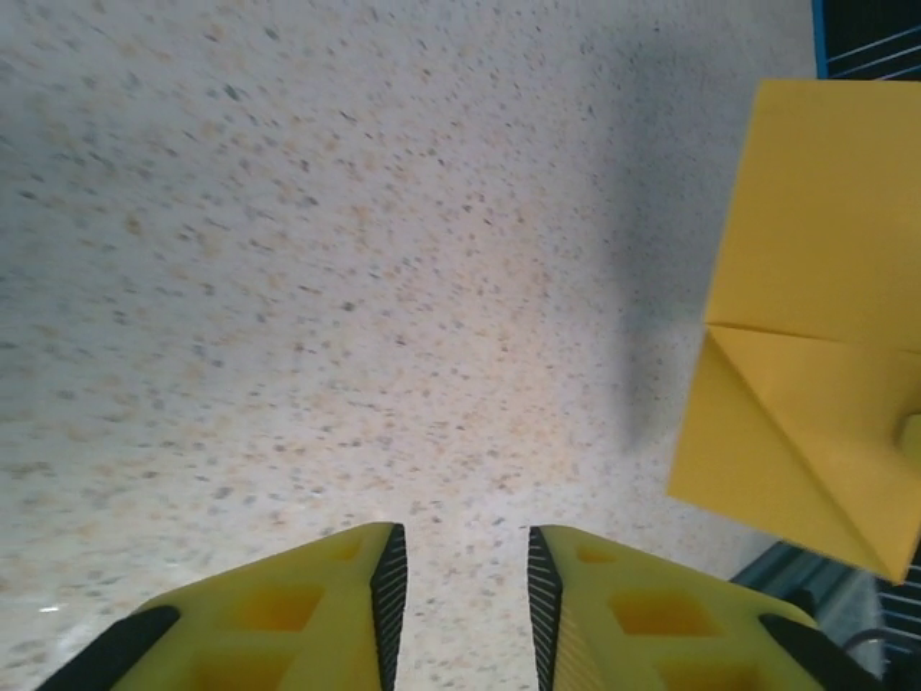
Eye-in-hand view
<question>how far do I still have to push forward to be even with the paper at (820, 360)
Give it in centimetres. Digits only.</question>
<answer>13.1</answer>
<question>How should I move, left or right, to get my gripper in line with the paper at (820, 360)?</question>
<answer>right</answer>
